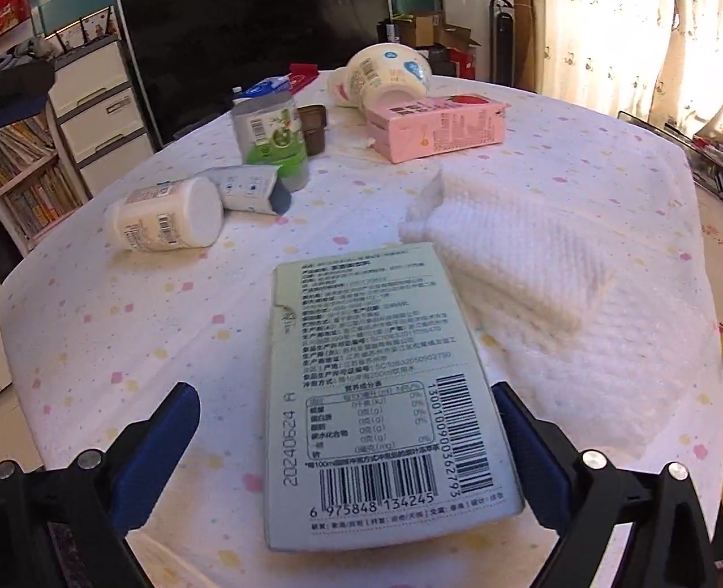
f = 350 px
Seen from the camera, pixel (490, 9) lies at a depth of 159.6 cm.
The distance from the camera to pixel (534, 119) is 31.5 cm.
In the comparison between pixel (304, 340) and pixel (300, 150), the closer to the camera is pixel (304, 340).
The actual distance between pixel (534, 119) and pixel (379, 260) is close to 31.1 cm.
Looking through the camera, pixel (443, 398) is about 9.7 cm away.
